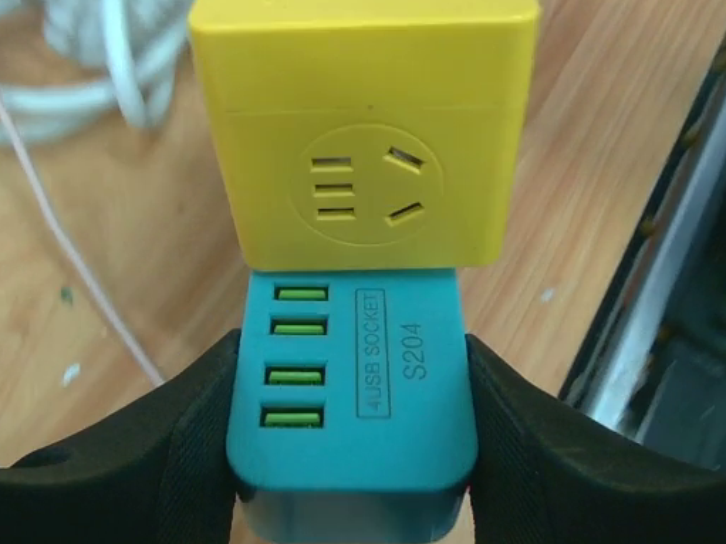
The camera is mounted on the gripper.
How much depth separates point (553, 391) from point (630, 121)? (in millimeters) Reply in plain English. 49 millimetres.
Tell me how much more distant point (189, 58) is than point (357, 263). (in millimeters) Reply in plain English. By about 107 millimetres.
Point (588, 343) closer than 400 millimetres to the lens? yes
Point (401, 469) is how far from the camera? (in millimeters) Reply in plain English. Point (401, 469) sits about 111 millimetres away.
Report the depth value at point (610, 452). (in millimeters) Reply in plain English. Point (610, 452) sits about 78 millimetres away.
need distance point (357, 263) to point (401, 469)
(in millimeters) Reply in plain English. Just about 42 millimetres.
